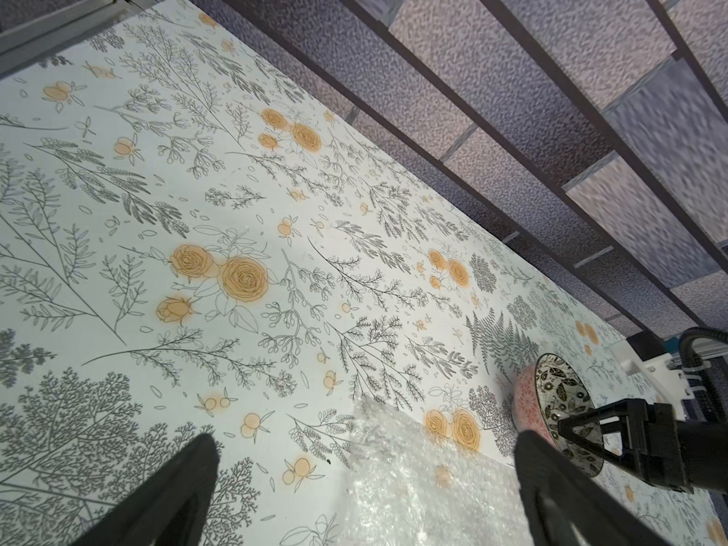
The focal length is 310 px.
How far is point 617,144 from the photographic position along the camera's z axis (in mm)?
429

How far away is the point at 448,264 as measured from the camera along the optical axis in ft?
1.402

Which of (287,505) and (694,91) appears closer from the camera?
(287,505)

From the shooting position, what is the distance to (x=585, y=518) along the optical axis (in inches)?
2.59

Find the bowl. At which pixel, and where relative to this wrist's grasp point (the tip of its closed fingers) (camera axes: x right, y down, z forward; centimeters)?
[554,402], offset (23.7, 10.1, 28.8)

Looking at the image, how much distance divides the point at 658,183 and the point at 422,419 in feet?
1.610

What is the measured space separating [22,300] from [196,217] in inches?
4.48

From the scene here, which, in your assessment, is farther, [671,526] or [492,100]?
[671,526]

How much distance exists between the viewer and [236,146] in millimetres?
310

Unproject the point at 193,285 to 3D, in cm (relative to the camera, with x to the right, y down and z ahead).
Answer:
(-12.8, 0.9, 23.0)

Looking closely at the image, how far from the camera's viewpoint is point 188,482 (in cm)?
8.4

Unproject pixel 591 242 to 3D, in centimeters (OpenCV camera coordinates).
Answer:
(41.1, -5.2, 55.6)

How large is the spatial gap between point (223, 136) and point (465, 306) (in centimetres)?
33.7

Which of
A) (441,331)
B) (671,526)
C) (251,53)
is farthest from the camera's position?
(671,526)

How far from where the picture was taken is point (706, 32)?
1.096ft

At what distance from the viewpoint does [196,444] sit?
92mm

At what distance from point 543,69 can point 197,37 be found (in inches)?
16.26

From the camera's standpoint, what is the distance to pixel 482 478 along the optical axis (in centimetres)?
30.3

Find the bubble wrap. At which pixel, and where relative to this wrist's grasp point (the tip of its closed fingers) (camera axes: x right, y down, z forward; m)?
(417, 473), offset (0.047, 0.112, 0.172)
